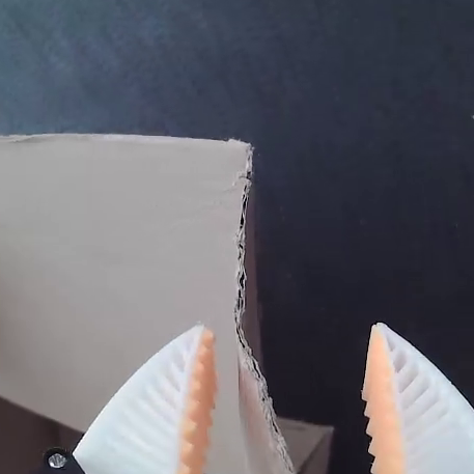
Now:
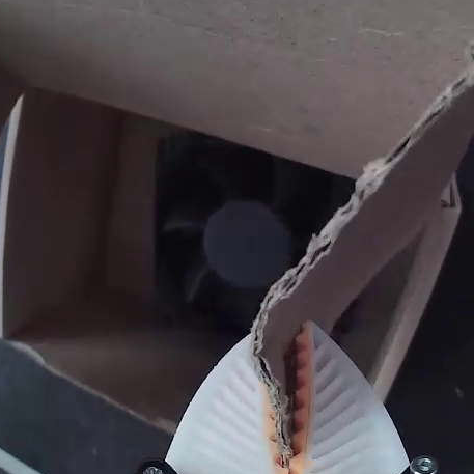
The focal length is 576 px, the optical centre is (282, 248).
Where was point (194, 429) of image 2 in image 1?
moved
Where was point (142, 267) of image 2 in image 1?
out of view
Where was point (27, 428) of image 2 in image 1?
out of view
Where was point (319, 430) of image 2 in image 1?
moved
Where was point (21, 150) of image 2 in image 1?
out of view
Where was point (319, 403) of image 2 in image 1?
moved
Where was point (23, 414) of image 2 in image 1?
out of view
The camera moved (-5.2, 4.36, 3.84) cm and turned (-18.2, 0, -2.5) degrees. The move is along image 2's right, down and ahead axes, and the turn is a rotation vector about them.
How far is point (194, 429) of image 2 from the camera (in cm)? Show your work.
In image 1: it moved, so can't triangulate
Depth ≈ 12.5 cm
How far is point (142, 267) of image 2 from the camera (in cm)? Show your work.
In image 1: out of view, so can't triangulate
Depth ≈ 31.2 cm
